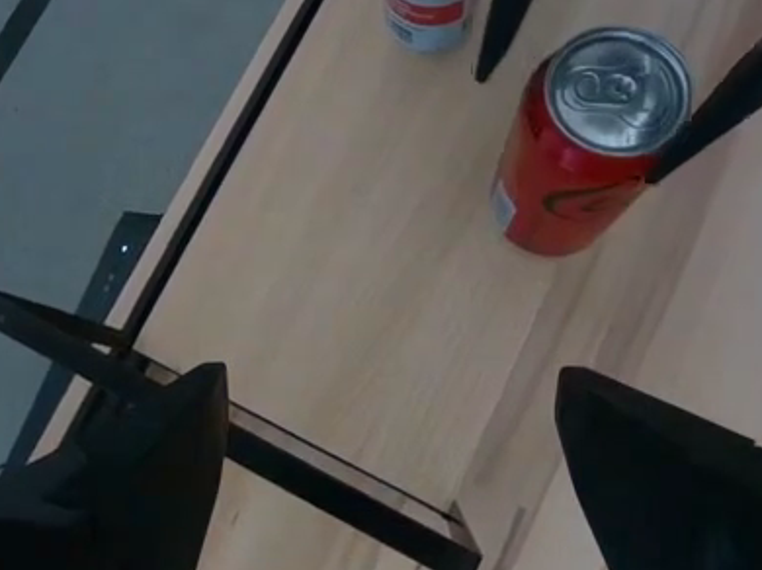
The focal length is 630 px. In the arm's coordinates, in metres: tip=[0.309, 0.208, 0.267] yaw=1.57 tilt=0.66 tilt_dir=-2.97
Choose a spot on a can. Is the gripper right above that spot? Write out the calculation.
Can: at (606, 98)
Where the gripper would land: (432, 456)
Offset right in the image: about 0.070 m
Offset up in the image: about 0.120 m
Image right, in the arm's axes = (cos(yaw), sin(yaw)) = (cos(1.57), sin(1.57)) = (0.001, 1.000)
Image up, in the arm's axes = (-sin(yaw), cos(yaw)) = (-1.000, 0.001)
Move = offset right * image right + offset up * image up = 0.070 * (0.001, 1.000) + 0.120 * (-1.000, 0.001) = (-0.120, 0.070) m
New position = tip + move = (0.309, 0.208) + (-0.120, 0.070) = (0.189, 0.278) m
Length of the move = sqrt((-0.120)^2 + 0.070^2) = 0.139 m
Lined up (within 0.02 m)? 0.139 >= 0.02, so no
